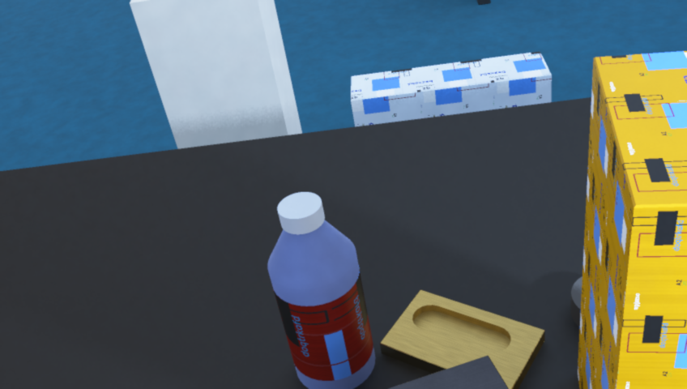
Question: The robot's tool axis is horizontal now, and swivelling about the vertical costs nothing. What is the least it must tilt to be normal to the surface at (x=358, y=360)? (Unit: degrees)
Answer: 0°

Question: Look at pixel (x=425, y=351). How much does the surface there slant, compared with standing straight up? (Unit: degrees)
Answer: 90°

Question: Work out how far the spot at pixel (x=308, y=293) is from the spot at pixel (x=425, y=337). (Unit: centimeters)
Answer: 12.3 cm

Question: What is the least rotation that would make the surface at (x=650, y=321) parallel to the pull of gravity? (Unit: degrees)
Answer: 0°

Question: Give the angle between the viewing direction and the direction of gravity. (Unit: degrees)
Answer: 55°

